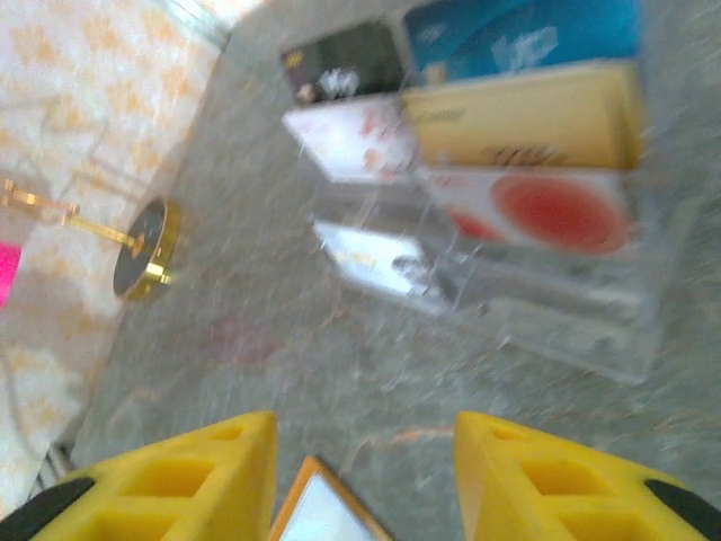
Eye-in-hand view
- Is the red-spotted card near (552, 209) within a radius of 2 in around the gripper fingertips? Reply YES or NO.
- NO
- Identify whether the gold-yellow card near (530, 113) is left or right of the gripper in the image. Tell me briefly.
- The answer is right.
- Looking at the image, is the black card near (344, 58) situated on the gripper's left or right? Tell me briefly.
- My answer: left.
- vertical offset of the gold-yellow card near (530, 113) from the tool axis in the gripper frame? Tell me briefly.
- Move the gripper 2.1 in up.
